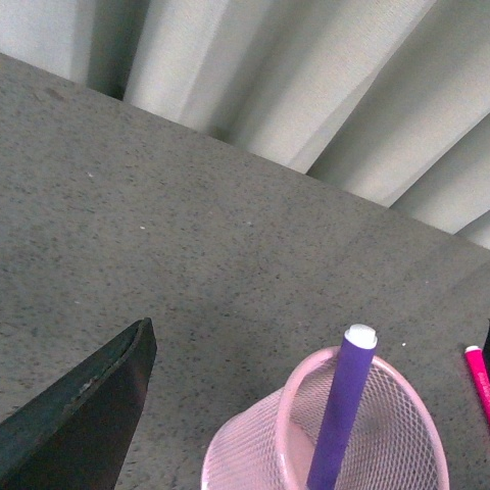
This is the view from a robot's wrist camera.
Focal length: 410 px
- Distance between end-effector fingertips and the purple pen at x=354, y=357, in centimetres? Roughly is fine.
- It's 8 centimetres.
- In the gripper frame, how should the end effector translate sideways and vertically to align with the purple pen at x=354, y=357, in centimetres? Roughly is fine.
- You'd move 2 centimetres right and 5 centimetres down.
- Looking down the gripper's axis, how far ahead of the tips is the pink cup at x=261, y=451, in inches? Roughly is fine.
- Something like 1 inch.
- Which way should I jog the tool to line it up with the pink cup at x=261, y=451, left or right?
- The answer is left.
